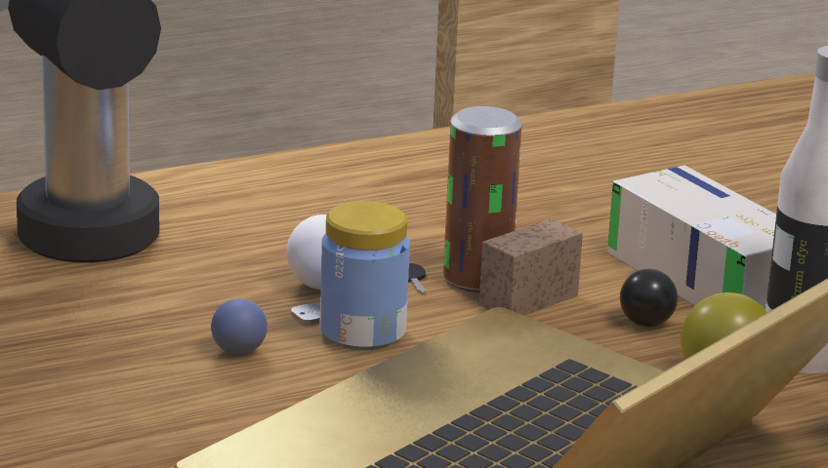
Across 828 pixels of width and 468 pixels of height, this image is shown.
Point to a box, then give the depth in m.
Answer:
(530, 267), 1.633 m

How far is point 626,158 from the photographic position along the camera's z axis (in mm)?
1945

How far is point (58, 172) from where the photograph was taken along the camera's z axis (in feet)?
5.576

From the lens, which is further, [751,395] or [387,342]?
[387,342]

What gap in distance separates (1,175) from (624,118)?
210.6cm

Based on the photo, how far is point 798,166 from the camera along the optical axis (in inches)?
60.36

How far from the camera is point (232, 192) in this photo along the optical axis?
184.0 centimetres

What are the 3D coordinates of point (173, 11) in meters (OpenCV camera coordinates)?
(-0.522, -0.484, 4.808)

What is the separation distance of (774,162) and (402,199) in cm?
34.6

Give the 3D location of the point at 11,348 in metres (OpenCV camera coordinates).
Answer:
(-0.285, 0.081, 1.567)

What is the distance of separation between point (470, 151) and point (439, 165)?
0.921 ft

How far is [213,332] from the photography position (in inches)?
61.39

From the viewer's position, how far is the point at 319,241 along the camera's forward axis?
5.387ft

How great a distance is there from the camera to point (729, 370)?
1.265 m

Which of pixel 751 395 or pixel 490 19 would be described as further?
pixel 490 19

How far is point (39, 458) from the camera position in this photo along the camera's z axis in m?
1.427

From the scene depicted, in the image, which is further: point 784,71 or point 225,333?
point 784,71

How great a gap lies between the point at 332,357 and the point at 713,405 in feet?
1.116
